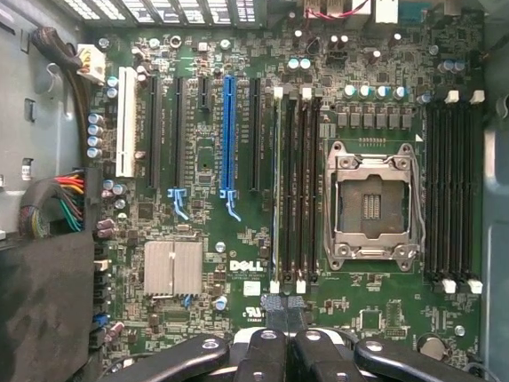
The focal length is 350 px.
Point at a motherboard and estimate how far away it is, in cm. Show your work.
Position in the image: (275, 162)
Edges: (105, 188), (480, 188)
Size in pixels = 480 − 105 = 375 px
True size ≈ 30.3 cm
Distance = focal length × true size / size in pixels = 350 × 30.3 / 375 = 28.3 cm
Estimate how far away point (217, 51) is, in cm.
28.7
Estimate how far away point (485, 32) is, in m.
0.28
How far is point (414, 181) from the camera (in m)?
0.28
